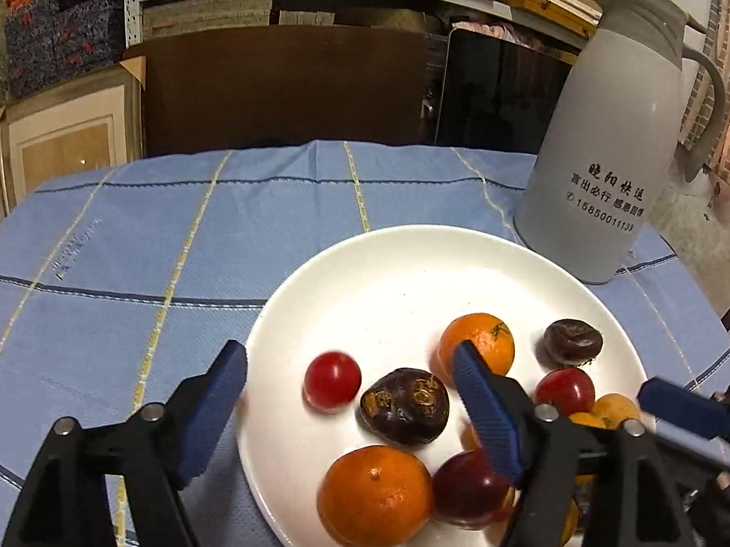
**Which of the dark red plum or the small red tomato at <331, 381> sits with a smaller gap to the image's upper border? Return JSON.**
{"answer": "the small red tomato"}

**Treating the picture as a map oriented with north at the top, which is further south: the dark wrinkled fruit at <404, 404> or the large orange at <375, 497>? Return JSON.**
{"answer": "the large orange"}

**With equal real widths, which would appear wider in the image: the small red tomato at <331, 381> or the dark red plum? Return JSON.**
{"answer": "the dark red plum"}

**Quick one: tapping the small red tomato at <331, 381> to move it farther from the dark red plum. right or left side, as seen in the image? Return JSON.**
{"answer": "right"}

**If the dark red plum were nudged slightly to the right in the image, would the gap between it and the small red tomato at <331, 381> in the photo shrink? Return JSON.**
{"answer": "no"}

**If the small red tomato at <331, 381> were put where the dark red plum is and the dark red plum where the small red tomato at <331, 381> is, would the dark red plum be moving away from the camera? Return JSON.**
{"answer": "yes"}

